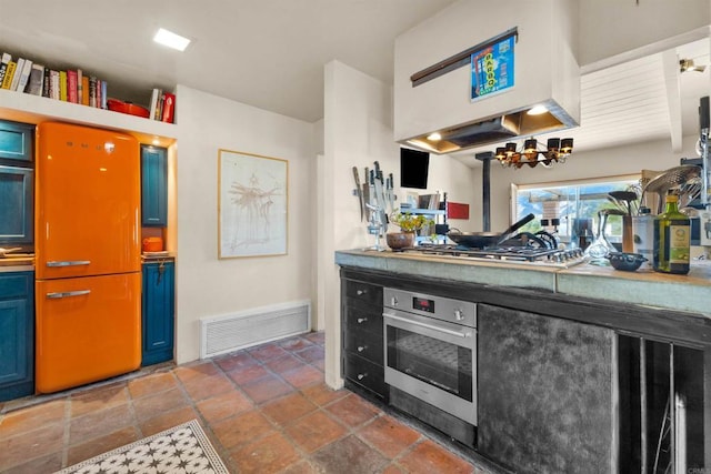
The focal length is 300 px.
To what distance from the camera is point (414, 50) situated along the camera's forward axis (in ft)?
6.45

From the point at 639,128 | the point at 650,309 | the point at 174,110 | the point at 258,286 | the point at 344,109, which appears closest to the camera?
the point at 650,309

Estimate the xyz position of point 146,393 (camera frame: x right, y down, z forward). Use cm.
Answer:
(-158, 118, 229)

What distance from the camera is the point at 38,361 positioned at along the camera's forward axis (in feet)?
7.34

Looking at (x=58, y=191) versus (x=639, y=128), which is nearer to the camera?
(x=58, y=191)

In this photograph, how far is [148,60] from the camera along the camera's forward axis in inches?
93.0

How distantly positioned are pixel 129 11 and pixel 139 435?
2546 mm

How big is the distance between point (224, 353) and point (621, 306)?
3093 mm

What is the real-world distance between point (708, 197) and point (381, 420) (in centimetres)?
199

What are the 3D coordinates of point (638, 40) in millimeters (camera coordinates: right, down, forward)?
(1414, -984, 1518)

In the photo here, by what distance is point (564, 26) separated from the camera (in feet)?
5.01

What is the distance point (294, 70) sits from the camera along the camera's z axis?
2.52m

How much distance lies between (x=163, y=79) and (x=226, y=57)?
29.7 inches

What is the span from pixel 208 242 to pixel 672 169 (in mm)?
3302

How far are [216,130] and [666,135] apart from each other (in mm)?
5987

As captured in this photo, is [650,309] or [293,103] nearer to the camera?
[650,309]

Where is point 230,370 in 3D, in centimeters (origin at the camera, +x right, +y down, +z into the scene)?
(-110, 117, 267)

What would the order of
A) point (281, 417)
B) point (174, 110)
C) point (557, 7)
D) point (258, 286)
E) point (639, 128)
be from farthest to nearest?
point (639, 128) → point (258, 286) → point (174, 110) → point (281, 417) → point (557, 7)

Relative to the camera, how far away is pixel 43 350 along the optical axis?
221cm

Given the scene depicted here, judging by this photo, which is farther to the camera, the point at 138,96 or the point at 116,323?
the point at 138,96

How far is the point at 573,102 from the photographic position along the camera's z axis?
167cm

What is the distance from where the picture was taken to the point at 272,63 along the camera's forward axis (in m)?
2.42

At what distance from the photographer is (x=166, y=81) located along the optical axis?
269cm
